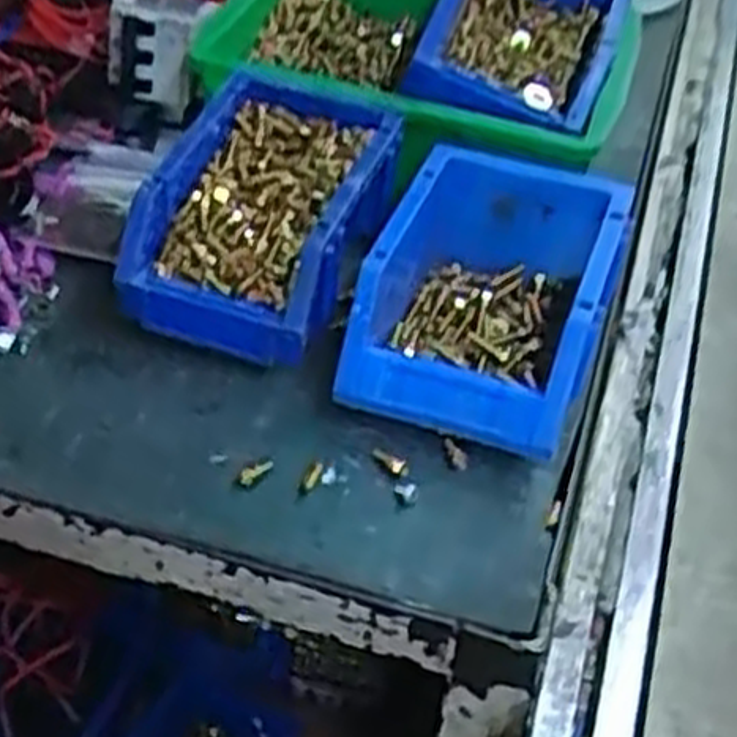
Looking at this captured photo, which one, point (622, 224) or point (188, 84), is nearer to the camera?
point (622, 224)

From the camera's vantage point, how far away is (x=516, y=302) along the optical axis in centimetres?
62.3

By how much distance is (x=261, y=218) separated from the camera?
60.8 centimetres

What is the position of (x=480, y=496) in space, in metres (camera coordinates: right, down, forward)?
(0.052, 0.060, 0.547)

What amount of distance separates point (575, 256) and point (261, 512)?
0.26 metres

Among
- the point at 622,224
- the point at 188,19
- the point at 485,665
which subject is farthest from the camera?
the point at 188,19

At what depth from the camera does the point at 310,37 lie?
0.76 m

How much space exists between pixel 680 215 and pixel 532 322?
0.737 ft

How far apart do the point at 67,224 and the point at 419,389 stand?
0.795 feet

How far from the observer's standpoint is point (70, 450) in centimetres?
54.2

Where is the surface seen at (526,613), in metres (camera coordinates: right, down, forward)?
(0.066, 0.102, 0.488)

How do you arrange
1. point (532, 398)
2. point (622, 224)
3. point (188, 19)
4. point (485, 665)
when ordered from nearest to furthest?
point (485, 665), point (532, 398), point (622, 224), point (188, 19)

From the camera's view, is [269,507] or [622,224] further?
[622,224]

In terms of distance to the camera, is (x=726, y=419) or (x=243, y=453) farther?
(x=726, y=419)

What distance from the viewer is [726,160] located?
909 millimetres

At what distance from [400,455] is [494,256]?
0.20 metres

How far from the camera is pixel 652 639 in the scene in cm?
52.4

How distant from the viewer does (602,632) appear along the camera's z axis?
52.6 cm

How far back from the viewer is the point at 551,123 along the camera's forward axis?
0.67 metres

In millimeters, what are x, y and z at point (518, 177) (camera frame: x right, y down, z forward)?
(79, -101, 630)

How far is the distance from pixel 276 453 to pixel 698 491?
0.21 metres

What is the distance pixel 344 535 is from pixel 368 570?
0.03 meters

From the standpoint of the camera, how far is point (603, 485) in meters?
0.58
